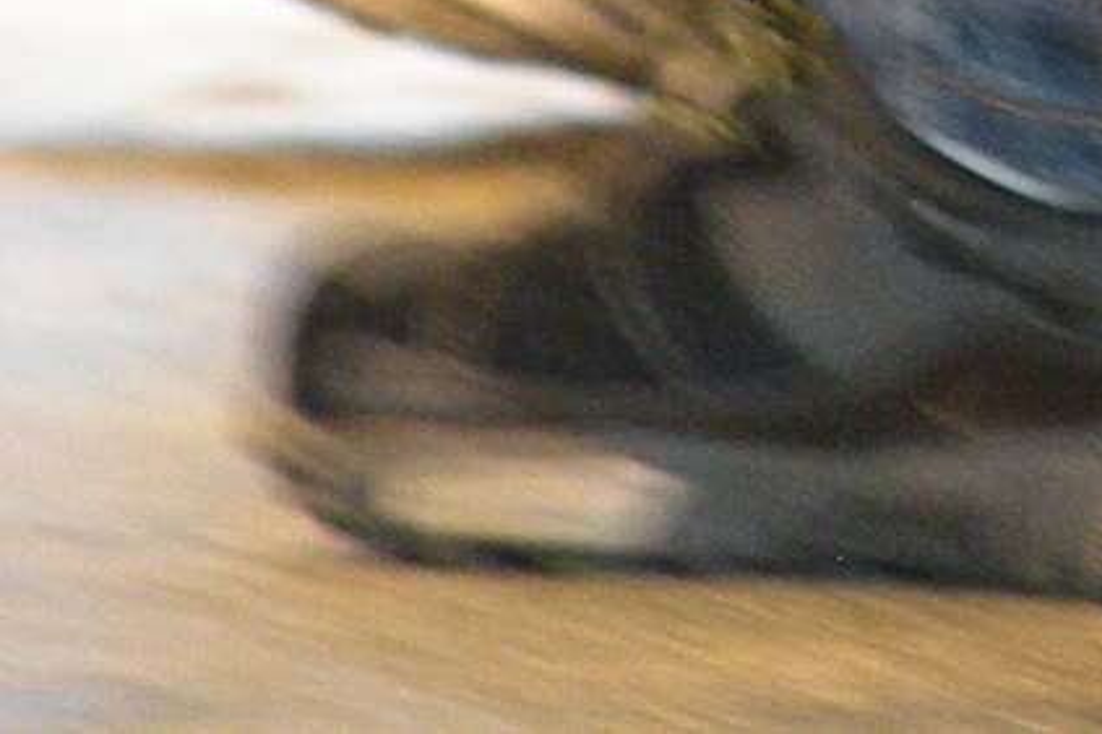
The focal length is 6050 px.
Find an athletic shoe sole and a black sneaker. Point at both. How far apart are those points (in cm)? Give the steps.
Athletic shoe sole: at (709, 498), depth ≈ 148.4 cm
Black sneaker: at (733, 370), depth ≈ 148.1 cm
Offset across the image ≈ 3.2 cm
Depth offset = 148.4 - 148.1 = 0.3 cm
Straight-line distance = √(offset across the image² + depth offset²) = √(3.2² + 0.3²) = 3.2 cm
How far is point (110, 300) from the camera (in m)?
1.764
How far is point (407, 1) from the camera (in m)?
1.928
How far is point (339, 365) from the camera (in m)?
1.524
